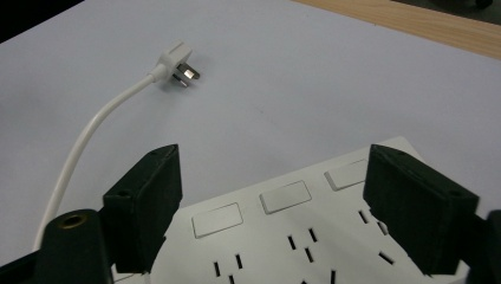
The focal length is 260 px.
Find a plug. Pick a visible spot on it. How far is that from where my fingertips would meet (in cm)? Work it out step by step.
Where the fingertips would meet: pixel (270, 156), depth ≈ 11.2 cm
Plug: pixel (173, 66), depth ≈ 24.0 cm
Ahead = object depth − fingertip depth = 24.0 − 11.2 = 12.8 cm
Right of the fingertips ≈ -8.1 cm
Down from the fingertips ≈ -7.7 cm
Straight-line distance = √(ahead² + right² + down²) = √(12.8² + (-8.1)² + (-7.7)²) = 17.0 cm
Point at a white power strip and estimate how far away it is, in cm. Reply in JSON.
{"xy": [287, 231], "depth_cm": 14.7}
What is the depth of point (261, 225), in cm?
15.0
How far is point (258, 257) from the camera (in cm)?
14.1
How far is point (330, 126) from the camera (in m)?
0.22
